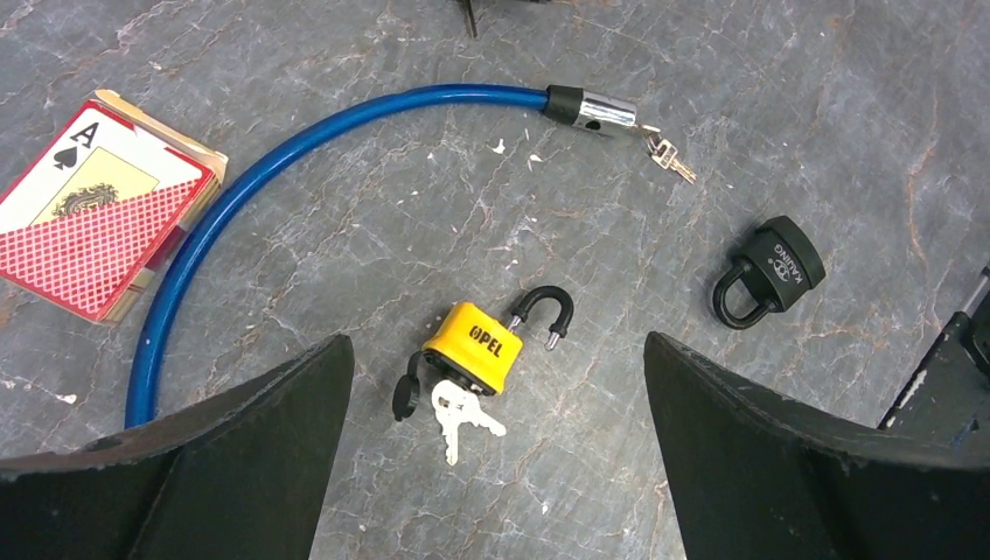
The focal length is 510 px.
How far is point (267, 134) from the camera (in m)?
0.287
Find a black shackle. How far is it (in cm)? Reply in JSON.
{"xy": [548, 292], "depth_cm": 30.9}
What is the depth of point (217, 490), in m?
0.078
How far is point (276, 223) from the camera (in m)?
0.282
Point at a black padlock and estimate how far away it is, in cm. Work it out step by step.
Pixel: (778, 267)
Edges: (741, 251), (788, 308)
Span in pixels = sqrt((788 - 741)^2 + (308 - 251)^2) = 74 px
True span: about 5.3 cm
Distance from the camera = focal length * true span / span in pixels = 510 * 5.3 / 74 = 36.5 cm
